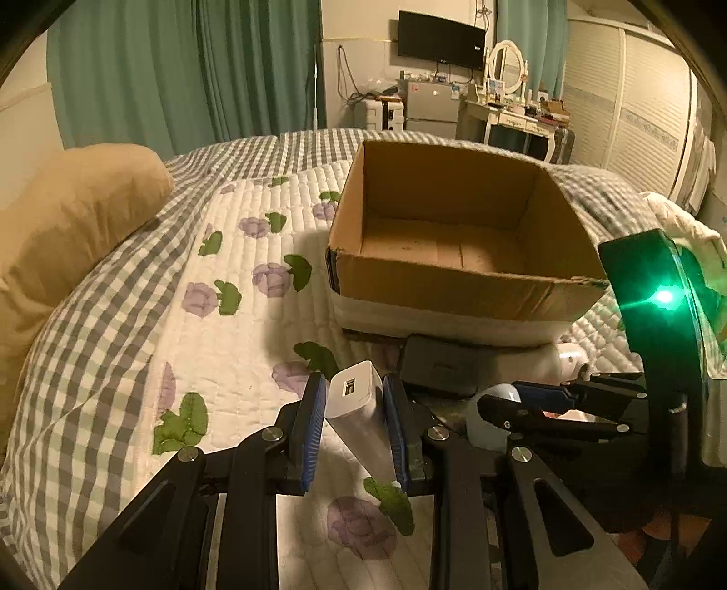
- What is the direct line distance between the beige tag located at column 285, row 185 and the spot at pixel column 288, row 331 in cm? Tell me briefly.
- There isn't a beige tag in this view.
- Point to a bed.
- column 136, row 341
